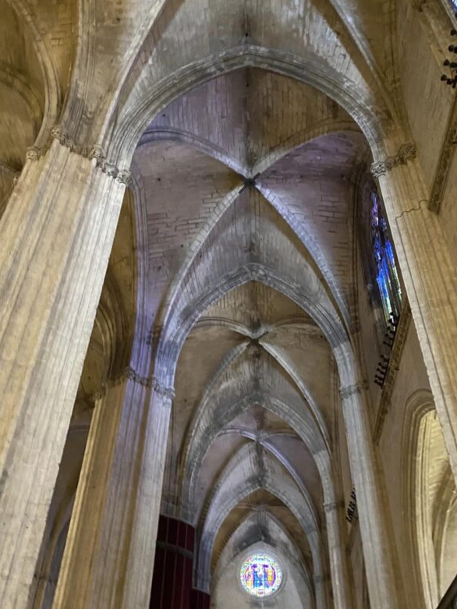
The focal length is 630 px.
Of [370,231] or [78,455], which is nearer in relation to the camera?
[370,231]

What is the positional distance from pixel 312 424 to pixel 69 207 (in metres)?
10.6

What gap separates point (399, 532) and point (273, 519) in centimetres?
1376

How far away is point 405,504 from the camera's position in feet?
27.4

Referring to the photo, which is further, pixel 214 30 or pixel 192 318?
pixel 192 318

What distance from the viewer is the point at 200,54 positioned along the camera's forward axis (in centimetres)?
906

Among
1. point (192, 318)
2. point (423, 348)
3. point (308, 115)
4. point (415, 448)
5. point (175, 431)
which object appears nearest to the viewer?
point (423, 348)

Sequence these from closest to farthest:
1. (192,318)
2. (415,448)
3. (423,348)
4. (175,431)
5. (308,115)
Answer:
(423,348) → (415,448) → (308,115) → (192,318) → (175,431)

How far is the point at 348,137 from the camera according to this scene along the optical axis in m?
10.9

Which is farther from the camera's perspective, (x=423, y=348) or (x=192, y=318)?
(x=192, y=318)

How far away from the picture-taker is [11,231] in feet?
19.4

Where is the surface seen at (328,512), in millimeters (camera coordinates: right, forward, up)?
(2189, 13805, -4541)

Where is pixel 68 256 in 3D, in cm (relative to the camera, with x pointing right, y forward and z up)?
(-152, 594, 46)

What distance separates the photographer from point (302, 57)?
351 inches

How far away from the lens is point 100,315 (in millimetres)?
12239

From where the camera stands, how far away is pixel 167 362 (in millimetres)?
11357

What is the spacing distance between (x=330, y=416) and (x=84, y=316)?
9.89 m

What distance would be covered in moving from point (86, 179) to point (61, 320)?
1.88m

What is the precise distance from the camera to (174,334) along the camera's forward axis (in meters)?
11.9

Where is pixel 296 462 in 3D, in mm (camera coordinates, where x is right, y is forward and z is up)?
(2024, 18703, -4686)

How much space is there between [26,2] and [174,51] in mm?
2054

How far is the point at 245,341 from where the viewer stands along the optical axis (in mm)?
15141

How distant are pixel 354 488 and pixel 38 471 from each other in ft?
20.5
